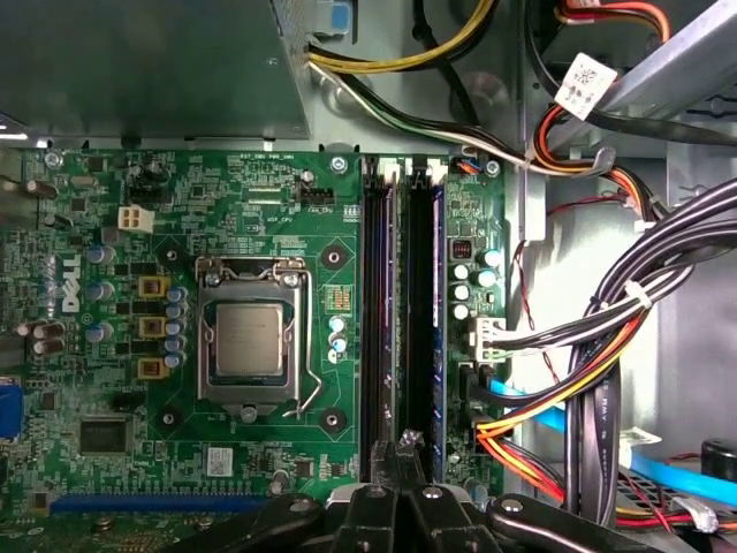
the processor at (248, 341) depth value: 8.1in
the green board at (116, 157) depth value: 8.2in
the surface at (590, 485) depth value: 6.2in
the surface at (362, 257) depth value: 8.3in
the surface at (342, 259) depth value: 8.4in
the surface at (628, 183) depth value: 7.4in
